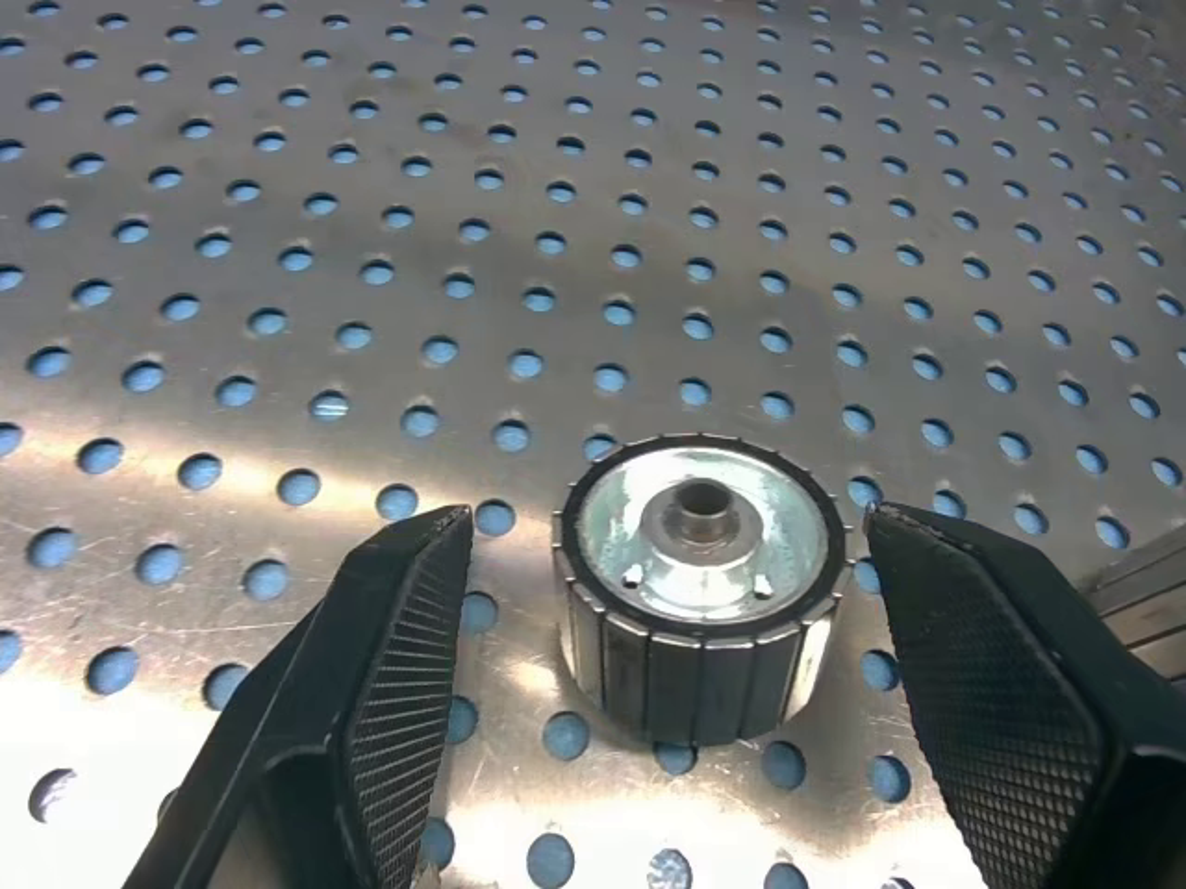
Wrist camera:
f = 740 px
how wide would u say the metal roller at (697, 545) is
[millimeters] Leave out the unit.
35
